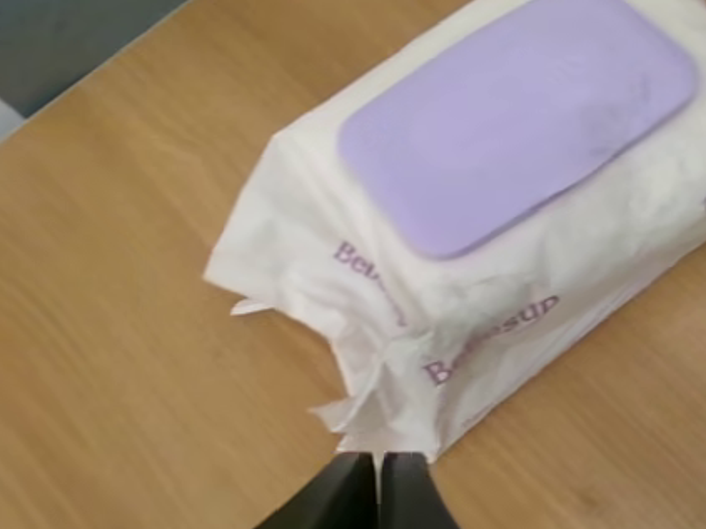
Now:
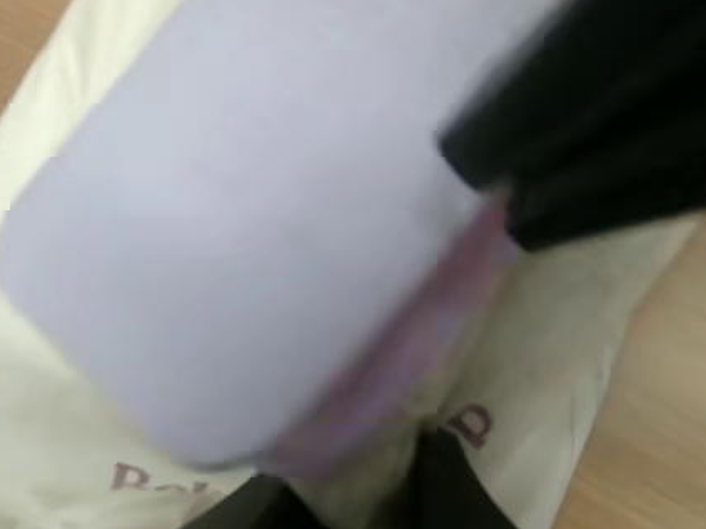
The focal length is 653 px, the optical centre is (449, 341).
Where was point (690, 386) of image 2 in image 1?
[643, 353]
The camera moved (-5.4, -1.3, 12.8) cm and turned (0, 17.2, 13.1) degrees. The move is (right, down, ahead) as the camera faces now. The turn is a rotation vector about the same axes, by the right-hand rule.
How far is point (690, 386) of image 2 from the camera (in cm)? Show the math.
Same point in image 1: (643, 353)
Lens distortion: small
Corrected for the turn = (643, 353) rotated by (0, -17.2, -13.1) degrees = (441, 332)
Parallax in x = 441 − 690 = -249 px
Pixels from centre = 441 − 449 = -8 px
Depth = (focal length × move right − pixels from centre × move ahead) / parallax = (653 × (-5.4) − (-8) × 12.8) / (-249) = (-3526.2 − (-102.4)) / (-249) = -3423.8 / (-249) = 13.8 cm
